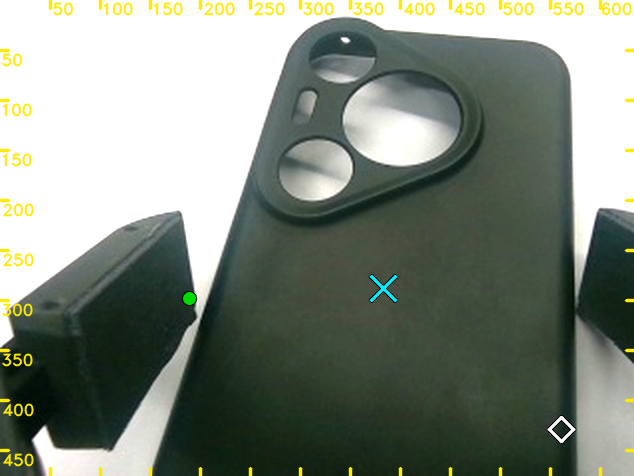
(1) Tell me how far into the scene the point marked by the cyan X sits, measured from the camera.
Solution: The distance from the camera to the point marked by the cyan X is 87 mm.
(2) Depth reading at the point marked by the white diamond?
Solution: The range from the camera to the point marked by the white diamond is 71 mm.
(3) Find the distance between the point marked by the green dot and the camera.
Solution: The depth of the point marked by the green dot is 90 mm.
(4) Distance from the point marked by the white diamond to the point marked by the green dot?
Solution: The 3D distance between the point marked by the green dot and the point marked by the white diamond comes to 74 mm.
